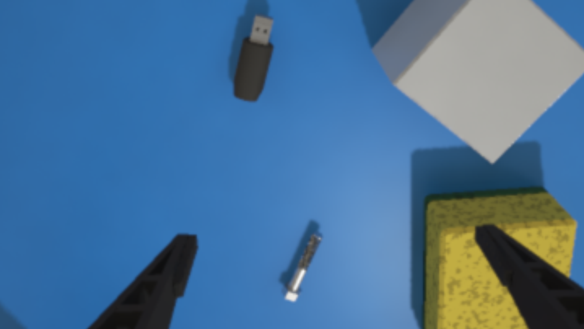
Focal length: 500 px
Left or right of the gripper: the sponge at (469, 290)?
Right.

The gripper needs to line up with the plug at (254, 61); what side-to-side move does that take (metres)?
Left by 0.029 metres.

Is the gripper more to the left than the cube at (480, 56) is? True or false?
True.

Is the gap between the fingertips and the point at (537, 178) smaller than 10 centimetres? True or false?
False.

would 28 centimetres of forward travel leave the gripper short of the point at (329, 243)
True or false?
False.

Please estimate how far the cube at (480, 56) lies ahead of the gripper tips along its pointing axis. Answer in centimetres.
Around 5.9 centimetres.

